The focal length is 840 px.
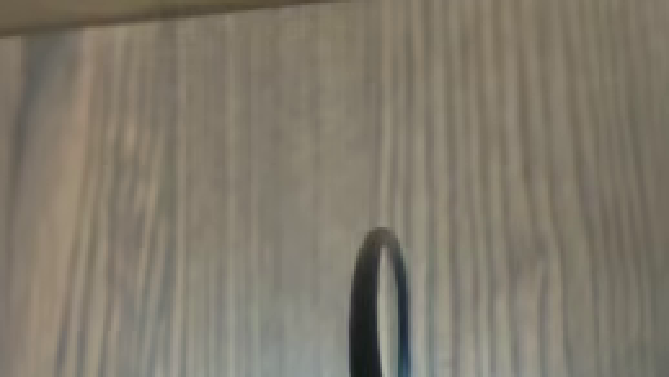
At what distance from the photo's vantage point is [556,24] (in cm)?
35.6

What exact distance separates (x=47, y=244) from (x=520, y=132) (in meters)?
0.212

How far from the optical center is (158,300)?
1.204ft

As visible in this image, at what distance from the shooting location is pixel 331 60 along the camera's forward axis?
37.5cm

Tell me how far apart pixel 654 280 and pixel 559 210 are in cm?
4.7

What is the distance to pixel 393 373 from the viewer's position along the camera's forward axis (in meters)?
0.335

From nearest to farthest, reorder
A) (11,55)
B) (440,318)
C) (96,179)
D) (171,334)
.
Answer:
(440,318) → (171,334) → (96,179) → (11,55)

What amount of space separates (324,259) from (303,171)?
3.9 centimetres

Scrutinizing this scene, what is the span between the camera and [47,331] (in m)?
0.375

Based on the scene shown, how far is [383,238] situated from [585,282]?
0.276ft

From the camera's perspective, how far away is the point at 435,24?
1.208 ft

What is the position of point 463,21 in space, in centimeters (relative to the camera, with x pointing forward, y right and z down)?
(36.6, 5.6, -7.0)

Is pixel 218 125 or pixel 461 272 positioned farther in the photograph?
pixel 218 125

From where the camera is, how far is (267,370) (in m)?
0.348

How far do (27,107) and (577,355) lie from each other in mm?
269

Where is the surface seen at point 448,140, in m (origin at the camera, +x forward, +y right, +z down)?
(0.354, 0.049, -0.020)

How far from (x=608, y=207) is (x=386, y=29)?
0.123m

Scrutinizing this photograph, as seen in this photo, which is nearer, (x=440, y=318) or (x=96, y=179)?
(x=440, y=318)

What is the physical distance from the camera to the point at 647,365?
313 mm

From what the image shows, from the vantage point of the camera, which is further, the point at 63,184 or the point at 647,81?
the point at 63,184

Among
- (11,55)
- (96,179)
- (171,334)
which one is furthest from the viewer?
(11,55)

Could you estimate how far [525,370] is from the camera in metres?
0.323

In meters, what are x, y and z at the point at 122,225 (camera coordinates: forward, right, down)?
(0.379, -0.091, 0.017)
